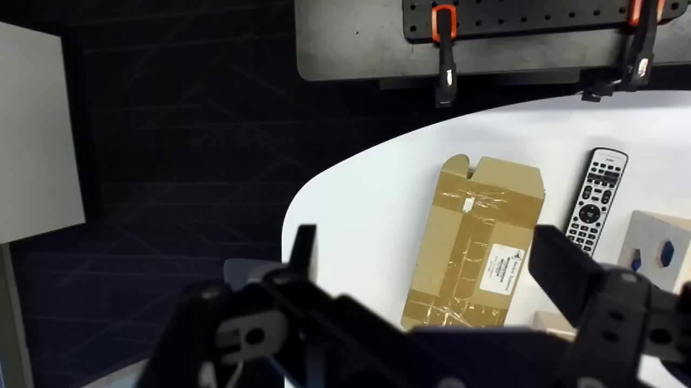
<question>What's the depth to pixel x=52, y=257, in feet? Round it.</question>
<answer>Maybe 5 feet.</answer>
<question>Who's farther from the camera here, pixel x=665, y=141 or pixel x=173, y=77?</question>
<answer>Pixel x=173, y=77 is the more distant one.</answer>
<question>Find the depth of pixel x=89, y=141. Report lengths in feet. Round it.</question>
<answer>5 feet from the camera.</answer>
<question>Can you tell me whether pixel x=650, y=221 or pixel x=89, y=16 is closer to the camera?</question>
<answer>Pixel x=650, y=221 is closest.</answer>
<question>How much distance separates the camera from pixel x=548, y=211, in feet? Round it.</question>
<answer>Roughly 2 feet from the viewpoint.</answer>
